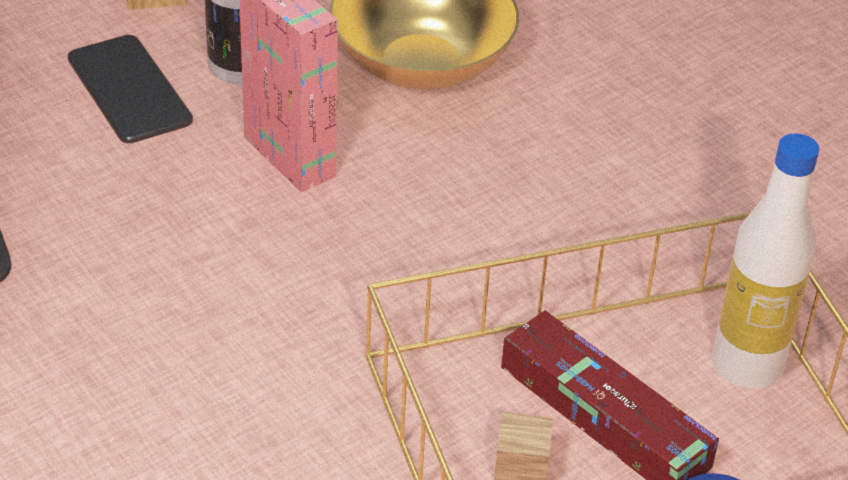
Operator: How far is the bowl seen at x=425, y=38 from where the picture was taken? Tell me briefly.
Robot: It's roughly 1.80 m from the lens.
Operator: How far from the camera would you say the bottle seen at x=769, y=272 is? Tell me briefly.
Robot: Depth: 1.39 m.
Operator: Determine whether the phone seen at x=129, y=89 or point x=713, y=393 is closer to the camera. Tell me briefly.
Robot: It's point x=713, y=393.
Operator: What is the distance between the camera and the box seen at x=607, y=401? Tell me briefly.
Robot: About 1.41 m.
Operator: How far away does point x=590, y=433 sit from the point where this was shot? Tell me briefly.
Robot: 1.43 m.
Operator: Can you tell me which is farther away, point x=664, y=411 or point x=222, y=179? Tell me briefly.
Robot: That's point x=222, y=179.
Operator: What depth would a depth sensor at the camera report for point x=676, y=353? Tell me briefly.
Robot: Roughly 1.51 m from the viewpoint.
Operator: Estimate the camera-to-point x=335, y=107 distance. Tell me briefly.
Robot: About 1.59 m from the camera.
